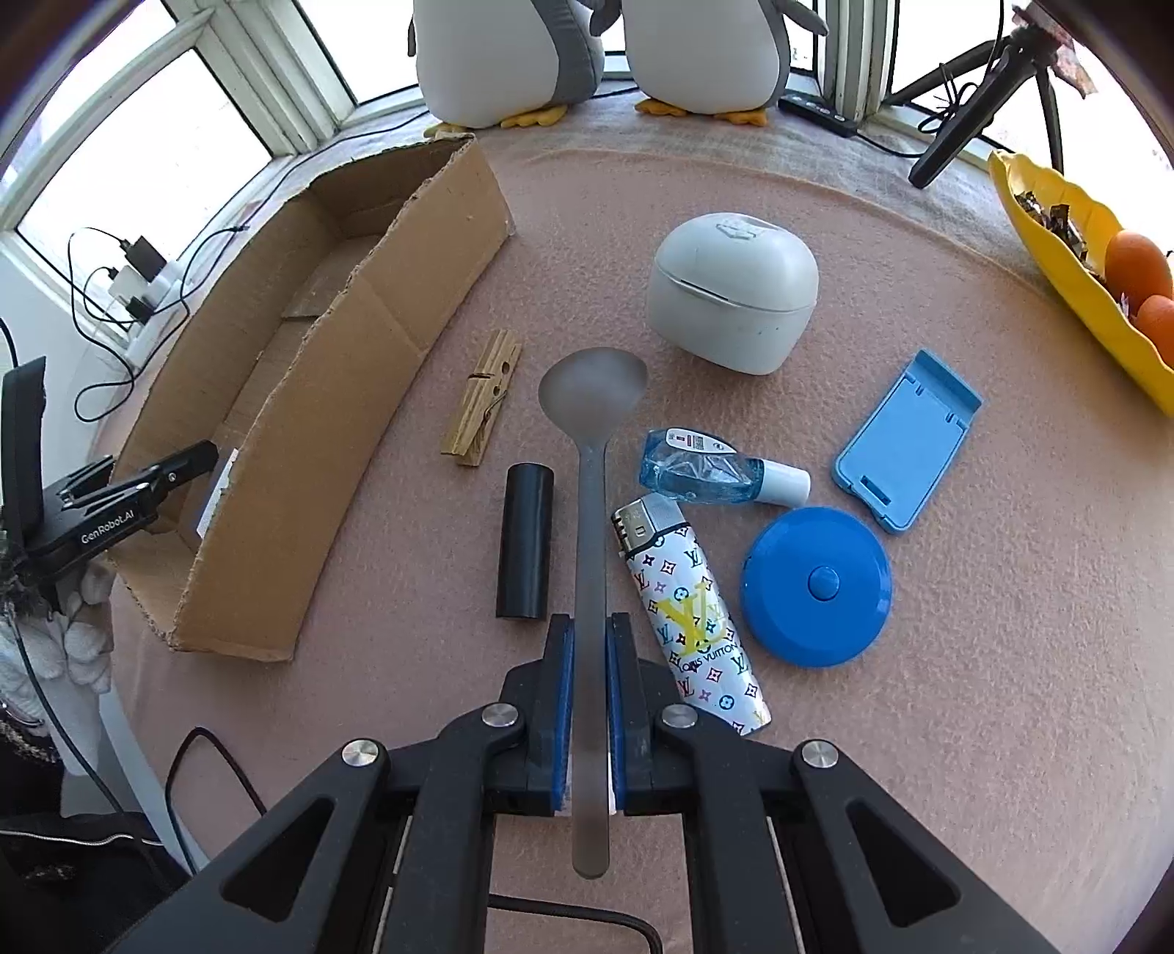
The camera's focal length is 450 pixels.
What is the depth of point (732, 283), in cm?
11.5
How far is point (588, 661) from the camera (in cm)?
11.3
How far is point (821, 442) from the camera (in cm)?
14.8
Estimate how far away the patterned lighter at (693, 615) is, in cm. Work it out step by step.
Physical size ≈ 2.3 cm
Endpoints: (655, 632), (724, 602)
Apparent size = √((724 - 655)² + (632 - 602)²) = 75 px
Depth = focal length × physical size / apparent size = 450 × 2.3 / 75 = 13.8 cm
